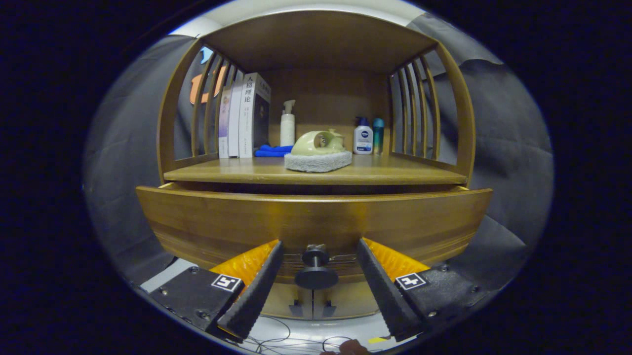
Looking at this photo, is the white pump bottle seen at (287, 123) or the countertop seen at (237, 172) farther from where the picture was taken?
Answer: white pump bottle
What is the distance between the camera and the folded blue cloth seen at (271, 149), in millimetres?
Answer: 384
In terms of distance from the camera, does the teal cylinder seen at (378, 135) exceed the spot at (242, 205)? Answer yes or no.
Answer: yes
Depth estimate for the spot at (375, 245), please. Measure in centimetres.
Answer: 12.9
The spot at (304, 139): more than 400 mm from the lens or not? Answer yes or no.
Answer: no
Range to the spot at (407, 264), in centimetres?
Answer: 8.8
